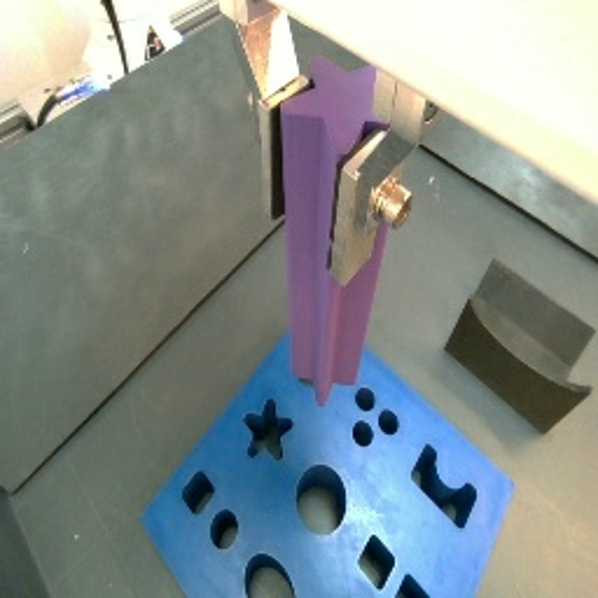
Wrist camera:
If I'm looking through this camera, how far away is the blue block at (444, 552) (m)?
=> 0.289 m
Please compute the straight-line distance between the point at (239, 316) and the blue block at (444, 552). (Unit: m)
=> 0.282 m
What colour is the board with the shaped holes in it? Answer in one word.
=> Blue
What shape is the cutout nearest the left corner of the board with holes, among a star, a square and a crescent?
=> A square
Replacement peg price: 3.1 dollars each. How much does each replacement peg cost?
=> Each replacement peg costs 3.1 dollars.
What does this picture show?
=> A robot gripper holds a long purple star-shaped peg above a blue board with variously shaped holes, with a dark curved block lying nearby.
